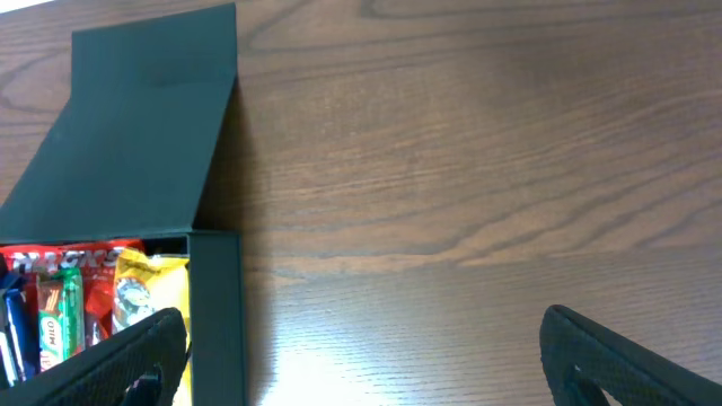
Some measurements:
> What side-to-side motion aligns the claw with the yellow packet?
16.2 centimeters to the left
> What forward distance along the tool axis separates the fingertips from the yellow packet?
16.0 centimeters
